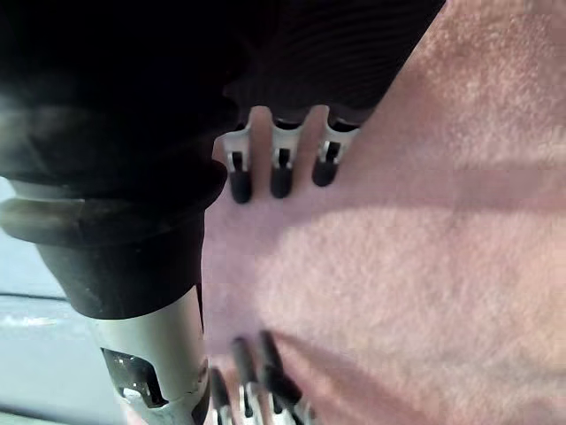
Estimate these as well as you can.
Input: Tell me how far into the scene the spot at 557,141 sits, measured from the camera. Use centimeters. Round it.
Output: 12 centimeters
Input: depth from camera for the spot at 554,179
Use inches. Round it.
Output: 6 inches
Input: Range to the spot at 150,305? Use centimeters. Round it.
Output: 6 centimeters
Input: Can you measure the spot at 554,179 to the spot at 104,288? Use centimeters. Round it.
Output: 23 centimeters
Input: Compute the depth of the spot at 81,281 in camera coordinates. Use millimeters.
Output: 60 millimeters
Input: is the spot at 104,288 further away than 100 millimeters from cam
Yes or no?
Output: No
